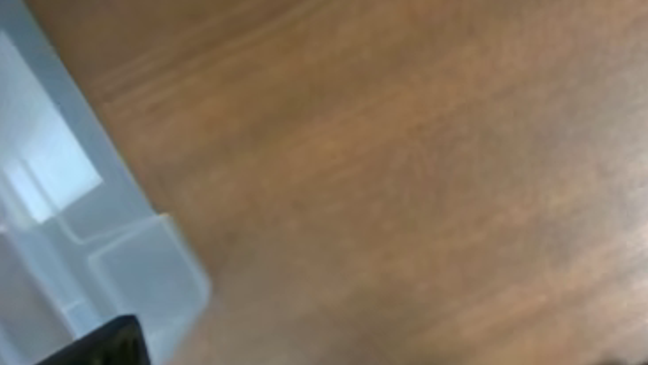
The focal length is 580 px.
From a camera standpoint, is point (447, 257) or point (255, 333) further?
point (255, 333)

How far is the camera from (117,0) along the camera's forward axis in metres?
0.400

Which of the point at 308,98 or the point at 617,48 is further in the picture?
the point at 308,98

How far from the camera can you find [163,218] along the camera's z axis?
425mm

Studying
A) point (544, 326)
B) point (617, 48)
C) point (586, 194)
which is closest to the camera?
point (617, 48)

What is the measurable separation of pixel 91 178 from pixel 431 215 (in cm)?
24.1

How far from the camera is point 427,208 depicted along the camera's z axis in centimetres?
38.3

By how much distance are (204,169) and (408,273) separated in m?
0.158

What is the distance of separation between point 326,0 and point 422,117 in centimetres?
9.8

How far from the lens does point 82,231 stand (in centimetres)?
43.9

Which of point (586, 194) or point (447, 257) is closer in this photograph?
point (586, 194)

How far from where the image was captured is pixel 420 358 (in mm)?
408

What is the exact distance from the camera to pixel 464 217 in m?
0.378

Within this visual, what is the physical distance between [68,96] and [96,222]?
3.57 inches

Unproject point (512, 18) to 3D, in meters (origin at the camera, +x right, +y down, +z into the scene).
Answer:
(0.119, -0.103, 0.343)

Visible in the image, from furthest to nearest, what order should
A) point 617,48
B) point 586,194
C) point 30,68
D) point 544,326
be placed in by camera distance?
point 30,68
point 544,326
point 586,194
point 617,48

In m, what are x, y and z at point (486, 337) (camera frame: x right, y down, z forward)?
(0.113, 0.106, 0.394)

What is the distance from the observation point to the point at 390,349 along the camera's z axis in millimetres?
412

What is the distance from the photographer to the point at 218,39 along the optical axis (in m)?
0.390

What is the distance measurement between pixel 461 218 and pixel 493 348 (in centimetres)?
9.5

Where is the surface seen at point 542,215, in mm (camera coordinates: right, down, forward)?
(144, 22, 366)

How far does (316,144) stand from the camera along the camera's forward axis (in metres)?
0.390

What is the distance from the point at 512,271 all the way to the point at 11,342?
38.1 cm
